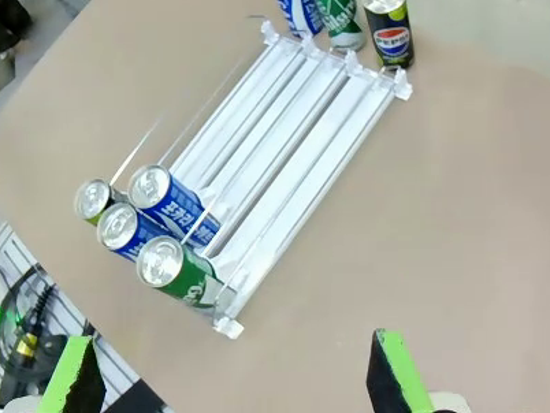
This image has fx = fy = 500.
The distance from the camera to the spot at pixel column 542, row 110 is 544 millimeters.
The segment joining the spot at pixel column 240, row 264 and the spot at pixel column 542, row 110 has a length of 416 millimeters.
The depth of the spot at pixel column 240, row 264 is 592 millimeters.
